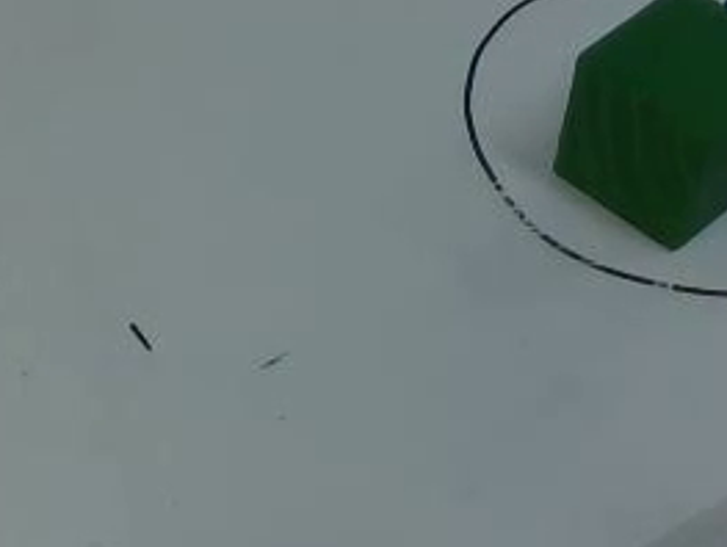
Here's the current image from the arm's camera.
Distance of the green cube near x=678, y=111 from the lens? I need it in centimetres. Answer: 49.4
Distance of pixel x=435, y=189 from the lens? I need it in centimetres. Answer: 54.0
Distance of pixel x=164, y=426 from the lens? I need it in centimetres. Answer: 47.2
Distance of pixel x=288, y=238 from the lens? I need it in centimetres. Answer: 52.4
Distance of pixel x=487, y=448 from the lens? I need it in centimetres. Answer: 47.1
